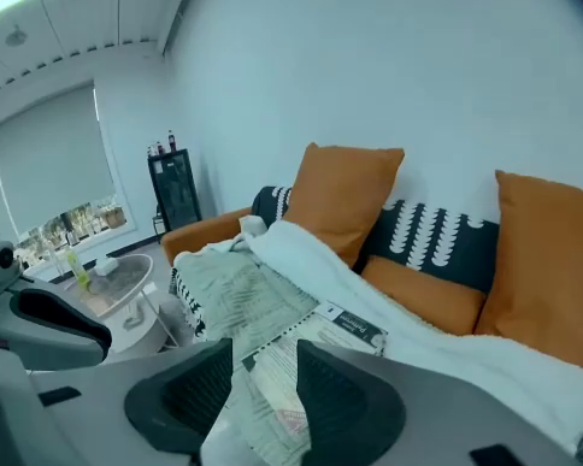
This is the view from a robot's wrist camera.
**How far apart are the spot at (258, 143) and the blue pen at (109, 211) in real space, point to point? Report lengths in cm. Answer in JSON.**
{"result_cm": null}

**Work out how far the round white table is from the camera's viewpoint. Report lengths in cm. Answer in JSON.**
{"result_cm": 61.1}

